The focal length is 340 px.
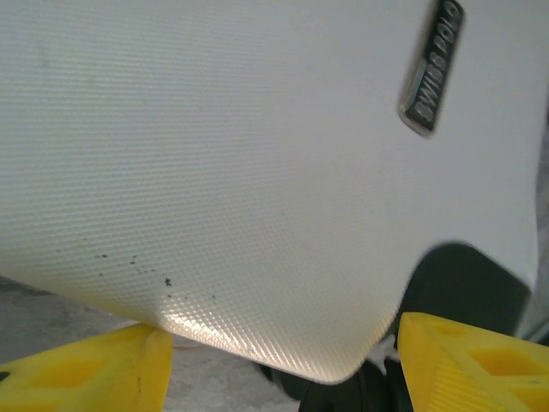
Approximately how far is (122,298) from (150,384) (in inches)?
0.93

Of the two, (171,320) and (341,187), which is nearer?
(171,320)

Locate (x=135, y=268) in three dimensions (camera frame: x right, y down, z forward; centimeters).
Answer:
(-3.8, 1.6, 8.8)

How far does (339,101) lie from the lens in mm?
120

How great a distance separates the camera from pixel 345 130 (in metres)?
0.120

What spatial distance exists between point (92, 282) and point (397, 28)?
0.145 meters

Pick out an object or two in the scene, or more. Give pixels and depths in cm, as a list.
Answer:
- wheel (463, 283): 14.0 cm

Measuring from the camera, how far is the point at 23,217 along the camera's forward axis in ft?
0.262

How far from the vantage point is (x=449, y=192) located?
0.470ft

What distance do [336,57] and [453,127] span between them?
0.065 m

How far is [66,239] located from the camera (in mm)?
82

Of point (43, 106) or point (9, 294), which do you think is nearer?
point (43, 106)

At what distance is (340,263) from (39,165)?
90mm

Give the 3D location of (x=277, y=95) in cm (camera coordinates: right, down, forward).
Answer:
(0.0, -3.6, 11.0)

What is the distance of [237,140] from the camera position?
0.102 meters

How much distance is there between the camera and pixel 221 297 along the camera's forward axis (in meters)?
0.098

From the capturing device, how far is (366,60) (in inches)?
5.05
